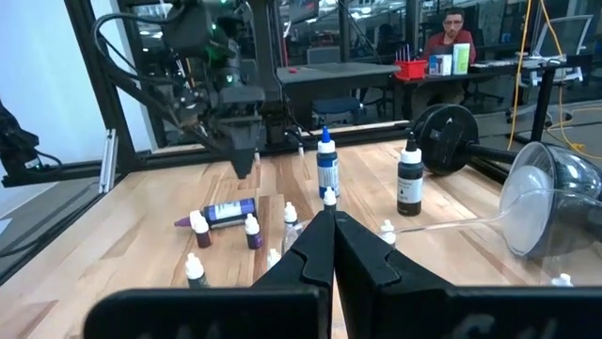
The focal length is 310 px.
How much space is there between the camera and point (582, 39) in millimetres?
3049

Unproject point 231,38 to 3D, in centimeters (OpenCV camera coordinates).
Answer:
(-10.6, -18.6, 42.6)

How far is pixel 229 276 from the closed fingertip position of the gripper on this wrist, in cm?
29.1

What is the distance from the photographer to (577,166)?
299 mm

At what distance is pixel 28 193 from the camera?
677 mm

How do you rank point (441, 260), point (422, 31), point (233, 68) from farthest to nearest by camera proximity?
point (422, 31)
point (233, 68)
point (441, 260)

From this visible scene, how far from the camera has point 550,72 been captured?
2.557 meters

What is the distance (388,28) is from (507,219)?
3.523 meters

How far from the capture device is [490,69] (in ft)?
7.408

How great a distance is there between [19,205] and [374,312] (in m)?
0.825

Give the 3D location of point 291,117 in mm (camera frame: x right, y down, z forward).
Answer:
(-40, -132, 751)

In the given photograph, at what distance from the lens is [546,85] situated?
2655 mm

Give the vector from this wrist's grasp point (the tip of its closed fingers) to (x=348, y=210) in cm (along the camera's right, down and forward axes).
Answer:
(5.4, 4.2, 37.1)

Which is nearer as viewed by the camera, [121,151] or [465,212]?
[465,212]

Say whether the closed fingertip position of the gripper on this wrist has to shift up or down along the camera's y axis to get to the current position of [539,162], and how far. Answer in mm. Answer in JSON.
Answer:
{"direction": "up", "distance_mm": 28}

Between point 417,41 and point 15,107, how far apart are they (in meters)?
3.732

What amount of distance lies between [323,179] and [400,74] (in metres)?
2.097

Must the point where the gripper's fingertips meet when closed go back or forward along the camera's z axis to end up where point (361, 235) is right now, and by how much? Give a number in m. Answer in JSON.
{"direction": "back", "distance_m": 0.026}

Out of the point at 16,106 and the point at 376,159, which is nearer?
the point at 376,159

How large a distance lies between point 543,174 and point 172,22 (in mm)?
457

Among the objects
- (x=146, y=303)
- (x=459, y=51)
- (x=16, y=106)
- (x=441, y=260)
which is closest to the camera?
(x=146, y=303)

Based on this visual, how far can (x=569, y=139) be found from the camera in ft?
9.482

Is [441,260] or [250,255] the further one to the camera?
[250,255]

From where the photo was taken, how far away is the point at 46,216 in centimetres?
55.5

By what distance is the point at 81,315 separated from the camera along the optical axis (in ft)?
1.063

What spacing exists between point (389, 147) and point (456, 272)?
44.3 cm

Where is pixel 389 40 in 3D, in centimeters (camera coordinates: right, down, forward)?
(92.5, -146.4, 342.8)
